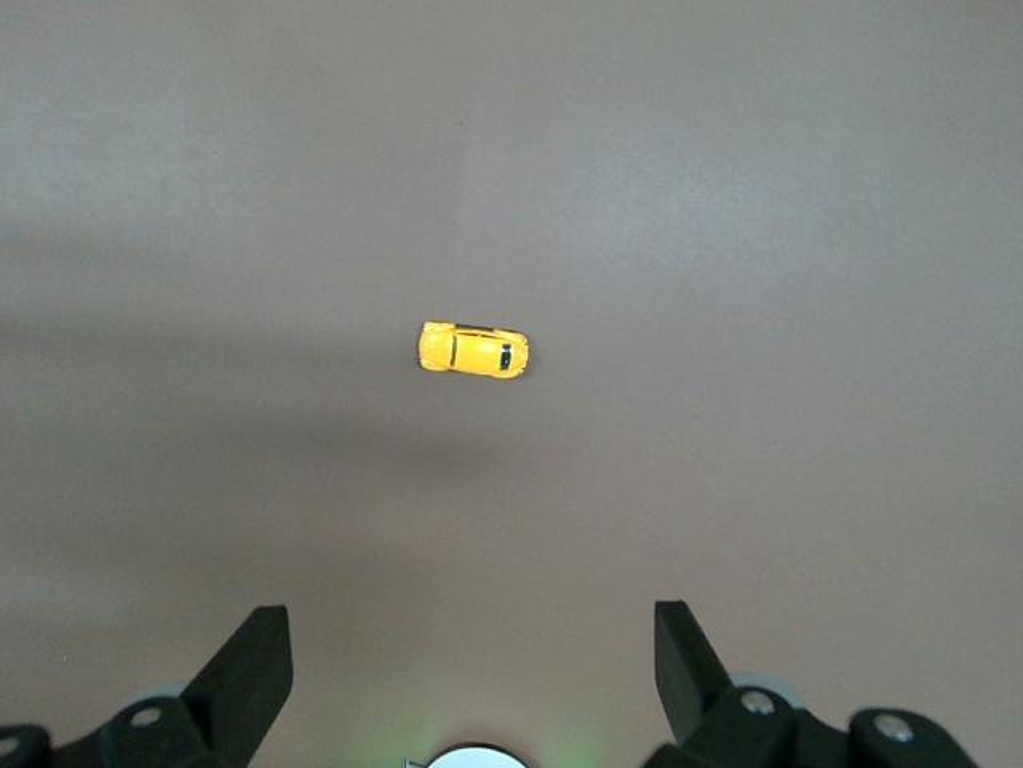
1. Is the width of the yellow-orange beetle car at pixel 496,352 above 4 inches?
no
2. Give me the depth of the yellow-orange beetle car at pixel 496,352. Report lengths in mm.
583 millimeters
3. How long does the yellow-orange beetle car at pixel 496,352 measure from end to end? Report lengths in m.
0.105 meters
